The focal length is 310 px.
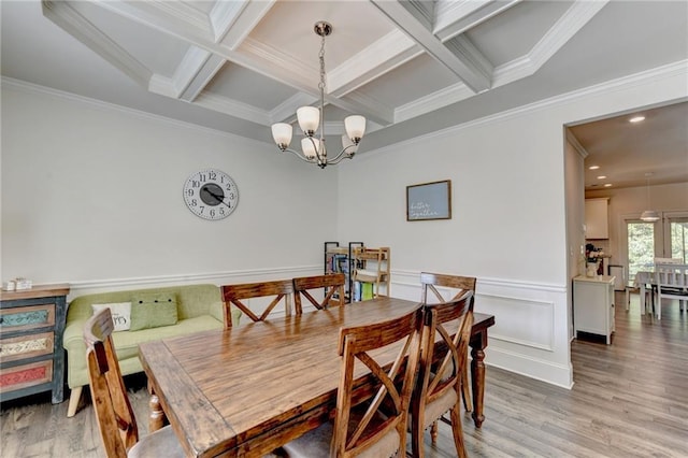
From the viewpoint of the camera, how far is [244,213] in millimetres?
3977

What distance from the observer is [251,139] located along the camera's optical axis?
4016 mm

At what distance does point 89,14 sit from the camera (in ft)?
6.50

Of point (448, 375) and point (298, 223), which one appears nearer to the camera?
point (448, 375)

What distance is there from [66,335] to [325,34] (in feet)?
9.82

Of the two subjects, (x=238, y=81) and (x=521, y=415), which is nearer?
(x=521, y=415)

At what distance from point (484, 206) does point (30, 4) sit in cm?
384

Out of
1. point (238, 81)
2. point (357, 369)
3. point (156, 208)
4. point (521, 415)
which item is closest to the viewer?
point (357, 369)

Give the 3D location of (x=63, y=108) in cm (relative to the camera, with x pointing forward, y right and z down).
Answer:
(283, -259, -112)

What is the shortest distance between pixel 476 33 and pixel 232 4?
1.65 m

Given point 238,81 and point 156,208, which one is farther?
point 156,208

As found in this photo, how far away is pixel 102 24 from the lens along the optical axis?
6.78 feet

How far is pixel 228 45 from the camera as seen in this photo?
2.14 m

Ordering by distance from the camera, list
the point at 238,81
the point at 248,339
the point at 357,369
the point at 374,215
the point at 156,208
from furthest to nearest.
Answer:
the point at 374,215 > the point at 156,208 > the point at 238,81 > the point at 248,339 > the point at 357,369

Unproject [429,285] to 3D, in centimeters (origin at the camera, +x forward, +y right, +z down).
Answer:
(268, 75, 49)

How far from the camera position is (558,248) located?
2.84 meters

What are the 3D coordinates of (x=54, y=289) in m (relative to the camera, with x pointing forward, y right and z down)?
(2.40, -2.27, 0.48)

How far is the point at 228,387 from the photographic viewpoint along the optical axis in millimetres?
1174

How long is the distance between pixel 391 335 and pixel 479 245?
2.59 metres

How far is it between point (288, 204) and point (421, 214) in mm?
1885

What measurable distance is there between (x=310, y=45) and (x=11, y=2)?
68.7 inches

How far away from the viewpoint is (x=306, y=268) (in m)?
4.62

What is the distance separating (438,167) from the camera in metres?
3.75
